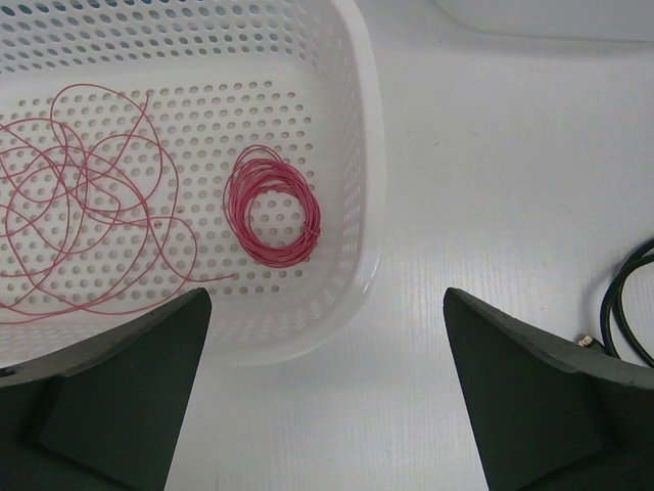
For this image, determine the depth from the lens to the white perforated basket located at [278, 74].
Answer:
It's 31.3 centimetres away.
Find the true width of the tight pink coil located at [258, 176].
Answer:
6.2 centimetres or so.
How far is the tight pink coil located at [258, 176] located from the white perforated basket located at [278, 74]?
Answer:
I get 8.4 centimetres.
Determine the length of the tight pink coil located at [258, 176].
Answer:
Maybe 9.5 centimetres.
